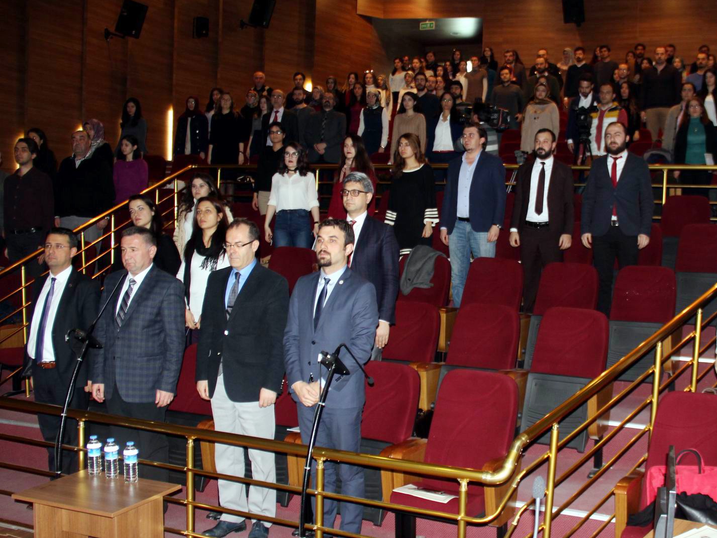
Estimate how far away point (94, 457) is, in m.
3.449
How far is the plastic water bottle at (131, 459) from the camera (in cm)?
336.3
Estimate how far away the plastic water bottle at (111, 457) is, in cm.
341.4
